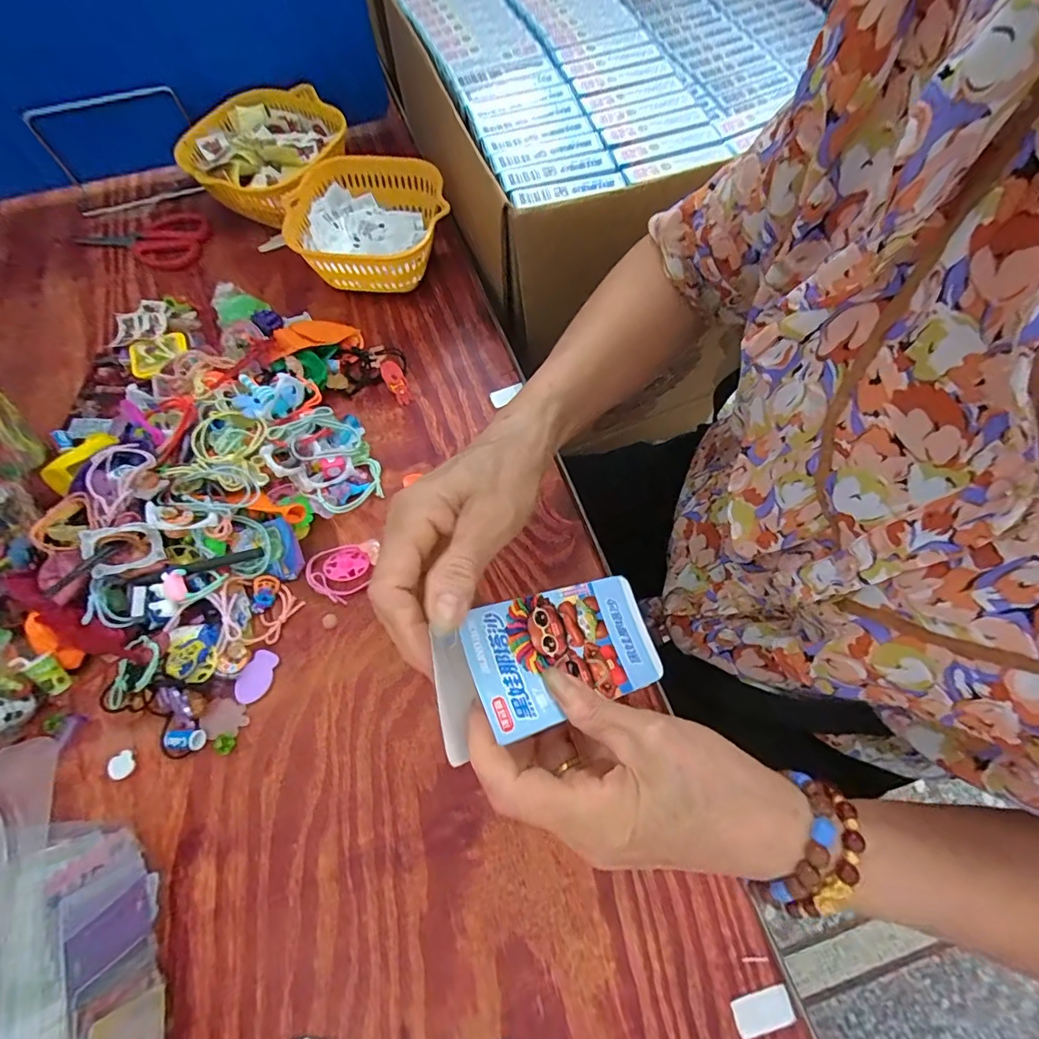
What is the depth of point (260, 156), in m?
0.484
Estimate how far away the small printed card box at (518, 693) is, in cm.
26.8
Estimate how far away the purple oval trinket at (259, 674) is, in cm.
34.9
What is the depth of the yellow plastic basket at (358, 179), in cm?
48.3
